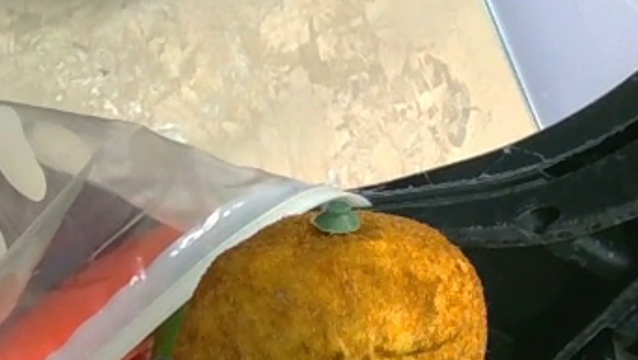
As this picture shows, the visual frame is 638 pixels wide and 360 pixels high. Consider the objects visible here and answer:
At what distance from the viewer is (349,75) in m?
0.565

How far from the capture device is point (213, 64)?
0.487 m

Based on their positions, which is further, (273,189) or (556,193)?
(273,189)

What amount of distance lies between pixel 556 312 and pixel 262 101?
0.343 metres

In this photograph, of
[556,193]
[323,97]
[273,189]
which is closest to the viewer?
[556,193]

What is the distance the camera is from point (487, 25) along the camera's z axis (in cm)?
69.2

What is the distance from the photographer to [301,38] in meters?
0.539

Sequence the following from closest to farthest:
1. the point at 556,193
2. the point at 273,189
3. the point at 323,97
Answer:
the point at 556,193 < the point at 273,189 < the point at 323,97

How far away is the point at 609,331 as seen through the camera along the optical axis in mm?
174

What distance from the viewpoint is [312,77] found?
1.771ft

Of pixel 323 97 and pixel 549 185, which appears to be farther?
pixel 323 97

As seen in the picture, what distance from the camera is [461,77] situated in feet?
2.147

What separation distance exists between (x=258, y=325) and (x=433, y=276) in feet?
0.088

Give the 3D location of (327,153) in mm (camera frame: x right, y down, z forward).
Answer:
(6, -16, 536)

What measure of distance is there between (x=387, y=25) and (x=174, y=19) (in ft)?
0.608

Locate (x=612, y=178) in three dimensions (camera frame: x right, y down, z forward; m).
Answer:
(0.062, 0.000, 0.168)

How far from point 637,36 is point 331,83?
30.4 cm

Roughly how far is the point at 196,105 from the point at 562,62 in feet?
1.330

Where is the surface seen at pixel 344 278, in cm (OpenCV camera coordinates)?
(0.4, 1.4, 11.4)

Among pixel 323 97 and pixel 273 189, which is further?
pixel 323 97

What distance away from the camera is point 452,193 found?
0.619ft

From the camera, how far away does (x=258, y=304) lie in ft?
0.380
